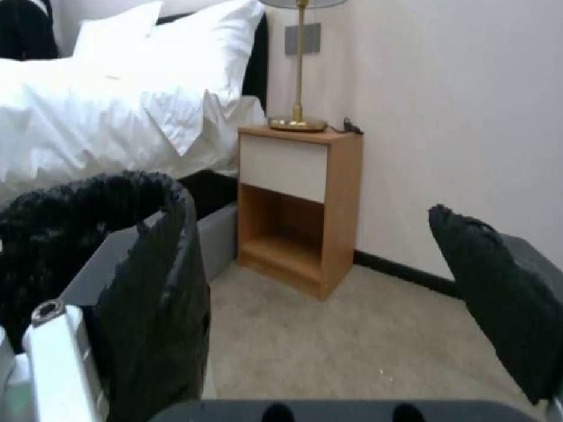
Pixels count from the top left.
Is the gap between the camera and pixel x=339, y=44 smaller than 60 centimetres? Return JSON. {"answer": false}
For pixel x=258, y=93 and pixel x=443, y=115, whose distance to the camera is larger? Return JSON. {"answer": "pixel x=258, y=93"}
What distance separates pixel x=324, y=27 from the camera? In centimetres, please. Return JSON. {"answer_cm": 125.1}
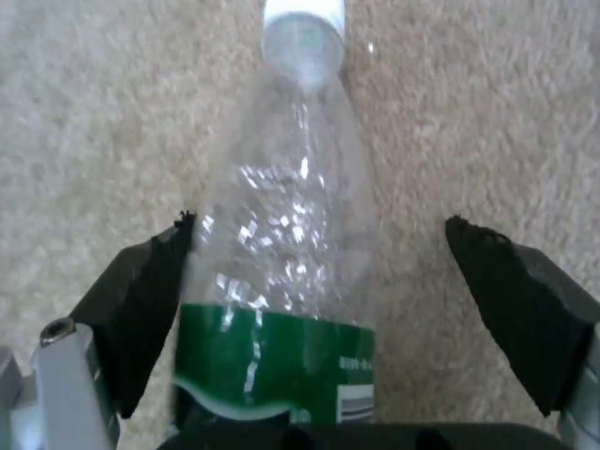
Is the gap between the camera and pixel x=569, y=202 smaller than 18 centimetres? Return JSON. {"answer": true}
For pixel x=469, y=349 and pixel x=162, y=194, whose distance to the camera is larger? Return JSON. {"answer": "pixel x=162, y=194"}
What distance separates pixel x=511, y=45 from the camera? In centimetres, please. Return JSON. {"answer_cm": 13.8}
